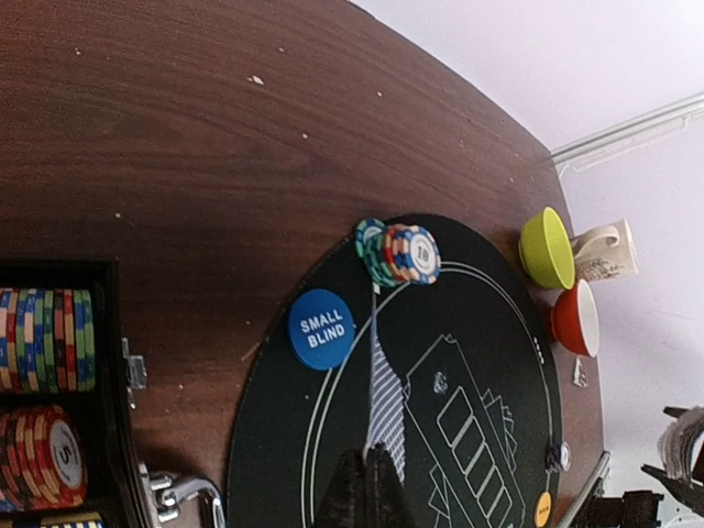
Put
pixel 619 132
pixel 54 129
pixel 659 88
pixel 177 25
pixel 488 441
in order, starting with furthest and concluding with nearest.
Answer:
1. pixel 619 132
2. pixel 659 88
3. pixel 488 441
4. pixel 177 25
5. pixel 54 129

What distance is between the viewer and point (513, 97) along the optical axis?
1.862ft

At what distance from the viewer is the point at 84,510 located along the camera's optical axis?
0.094 meters

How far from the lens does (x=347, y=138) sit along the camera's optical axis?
282 mm

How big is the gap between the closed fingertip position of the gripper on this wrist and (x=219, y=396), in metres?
0.108

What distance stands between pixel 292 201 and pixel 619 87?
69.7cm

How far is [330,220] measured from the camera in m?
0.251

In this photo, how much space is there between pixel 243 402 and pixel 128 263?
0.091 metres

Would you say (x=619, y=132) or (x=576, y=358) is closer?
(x=576, y=358)

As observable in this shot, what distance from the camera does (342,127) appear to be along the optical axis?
0.925 feet

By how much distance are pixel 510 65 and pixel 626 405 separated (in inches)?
29.01

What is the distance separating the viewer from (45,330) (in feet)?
0.302

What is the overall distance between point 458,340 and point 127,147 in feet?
0.954

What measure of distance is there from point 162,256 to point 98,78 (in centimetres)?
11.5

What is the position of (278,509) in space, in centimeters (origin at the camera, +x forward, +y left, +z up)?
(17.3, 4.6, -12.9)

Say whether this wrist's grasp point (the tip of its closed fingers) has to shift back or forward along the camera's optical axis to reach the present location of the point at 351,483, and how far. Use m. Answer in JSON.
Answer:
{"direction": "back", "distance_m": 0.020}

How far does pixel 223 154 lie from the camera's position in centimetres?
20.5

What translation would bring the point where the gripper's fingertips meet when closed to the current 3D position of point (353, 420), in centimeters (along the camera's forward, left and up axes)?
(12.9, 0.7, -4.0)

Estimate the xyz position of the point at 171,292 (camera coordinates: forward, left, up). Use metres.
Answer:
(0.168, 0.096, -0.008)

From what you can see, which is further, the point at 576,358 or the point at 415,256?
the point at 576,358

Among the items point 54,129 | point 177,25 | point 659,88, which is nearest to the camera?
point 54,129

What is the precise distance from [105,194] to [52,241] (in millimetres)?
36

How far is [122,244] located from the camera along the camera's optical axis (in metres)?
0.155

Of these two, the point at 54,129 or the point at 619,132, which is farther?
the point at 619,132

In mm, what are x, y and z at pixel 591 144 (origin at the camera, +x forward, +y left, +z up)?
(723, -540, 308)

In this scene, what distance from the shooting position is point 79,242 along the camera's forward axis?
14.0 cm

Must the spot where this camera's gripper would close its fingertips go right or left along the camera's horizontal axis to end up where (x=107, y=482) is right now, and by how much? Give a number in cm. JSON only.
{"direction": "left", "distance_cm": 10.1}
